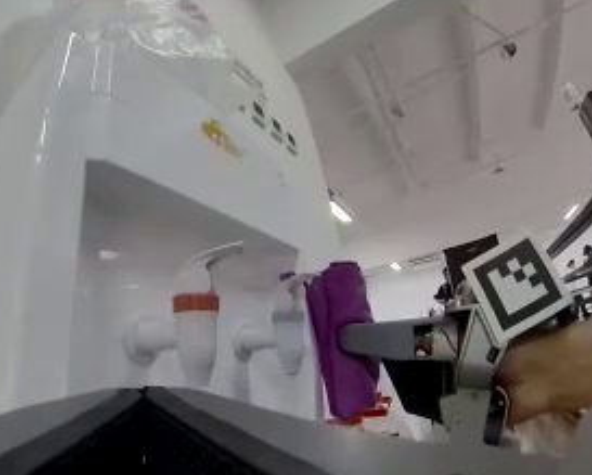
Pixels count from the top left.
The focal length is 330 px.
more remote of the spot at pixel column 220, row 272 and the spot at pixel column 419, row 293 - the spot at pixel column 419, row 293
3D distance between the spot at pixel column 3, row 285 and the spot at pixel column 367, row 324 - 0.29 meters
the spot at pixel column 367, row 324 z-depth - 0.31 meters
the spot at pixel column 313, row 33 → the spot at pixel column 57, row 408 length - 2.17 meters
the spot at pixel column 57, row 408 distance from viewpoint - 0.07 meters
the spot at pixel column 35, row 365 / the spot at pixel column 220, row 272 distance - 0.18 meters
